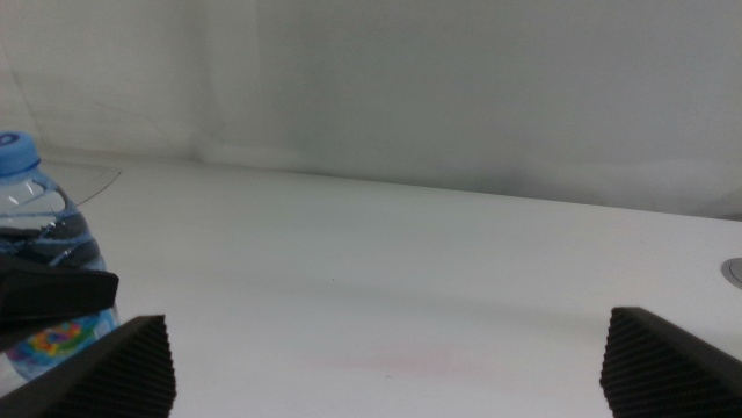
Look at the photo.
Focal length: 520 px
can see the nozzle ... No.
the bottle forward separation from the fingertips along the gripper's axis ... 15.1 centimetres.
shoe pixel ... Can't see any shoe.
